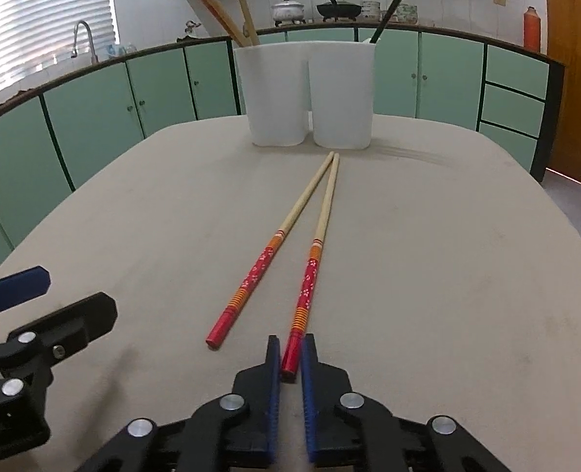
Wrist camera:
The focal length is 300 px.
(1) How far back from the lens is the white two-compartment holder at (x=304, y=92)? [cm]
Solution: Around 29.8 cm.
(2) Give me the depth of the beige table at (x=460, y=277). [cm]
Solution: Around 14.9 cm.
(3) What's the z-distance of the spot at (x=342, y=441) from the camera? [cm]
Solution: Around 6.2 cm.
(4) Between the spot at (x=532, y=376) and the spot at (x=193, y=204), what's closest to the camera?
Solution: The spot at (x=532, y=376).
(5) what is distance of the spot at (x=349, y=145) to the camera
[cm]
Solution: Around 31.4 cm.
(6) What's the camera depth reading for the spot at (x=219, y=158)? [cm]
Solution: Around 32.4 cm.
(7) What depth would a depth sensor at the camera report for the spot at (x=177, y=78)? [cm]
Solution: Around 154.8 cm.
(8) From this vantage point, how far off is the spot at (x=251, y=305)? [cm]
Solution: Around 14.6 cm.
